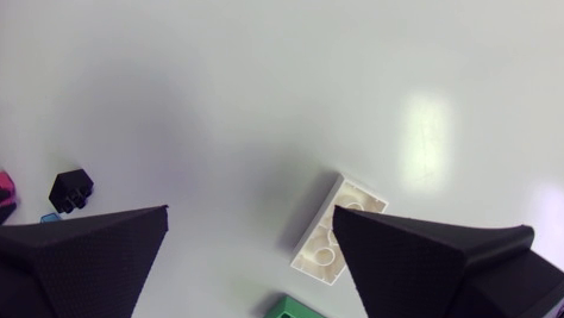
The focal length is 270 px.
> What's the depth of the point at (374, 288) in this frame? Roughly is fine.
~81 millimeters
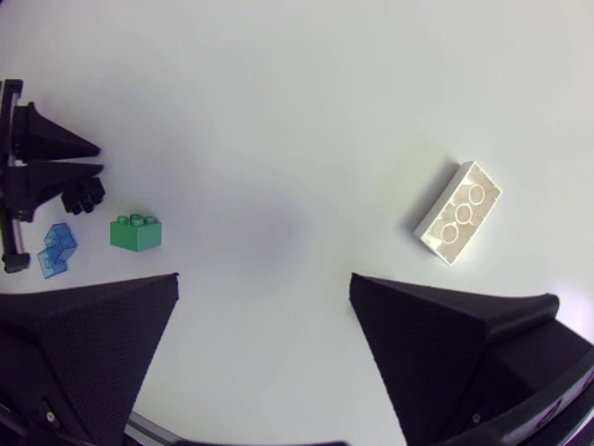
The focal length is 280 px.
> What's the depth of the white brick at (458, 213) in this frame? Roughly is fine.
~162 millimeters
